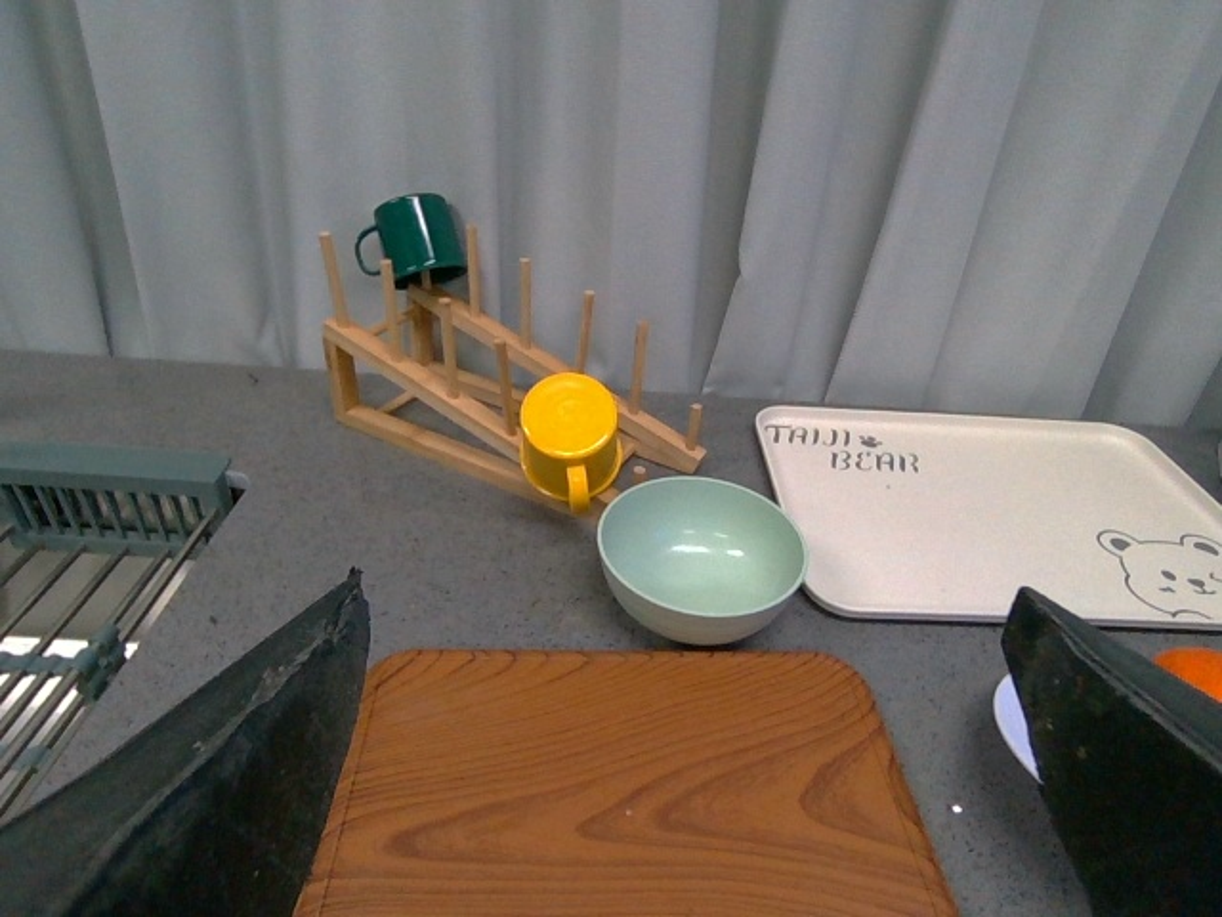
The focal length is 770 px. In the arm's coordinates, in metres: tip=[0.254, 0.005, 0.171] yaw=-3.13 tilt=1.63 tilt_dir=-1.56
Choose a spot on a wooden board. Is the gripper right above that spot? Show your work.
Wooden board: at (623, 793)
Going straight down, the gripper lands: below the picture
Offset right in the picture ≈ 0.004 m
Offset up in the picture ≈ 0.193 m
Picture right, in the arm's axes = (cos(yaw), sin(yaw)) = (cos(-3.13), sin(-3.13)) = (-1.000, -0.012)
Picture up, in the arm's axes = (-sin(yaw), cos(yaw)) = (0.012, -1.000)
Move = offset right × picture right + offset up × picture up = 0.004 × (-1.000, -0.012) + 0.193 × (0.012, -1.000) = (-0.002, -0.193) m
Target = tip + move = (0.254, 0.005) + (-0.002, -0.193) = (0.252, -0.188) m
Distance to move = √((-0.002)² + (-0.193)²) = 0.193 m
Lined up (within 0.02 m)? 0.193 ≥ 0.02, so no
